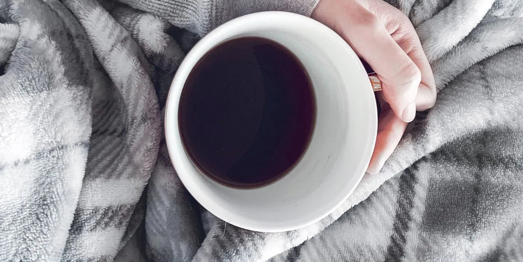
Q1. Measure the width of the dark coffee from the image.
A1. Roughly 7.6 centimeters

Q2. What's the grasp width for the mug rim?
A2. Roughly 8.9 centimeters

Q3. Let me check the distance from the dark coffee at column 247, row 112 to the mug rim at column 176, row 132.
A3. Roughly 5.5 centimeters

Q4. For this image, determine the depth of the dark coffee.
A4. Roughly 29.8 centimeters

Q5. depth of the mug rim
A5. Roughly 25.3 centimeters

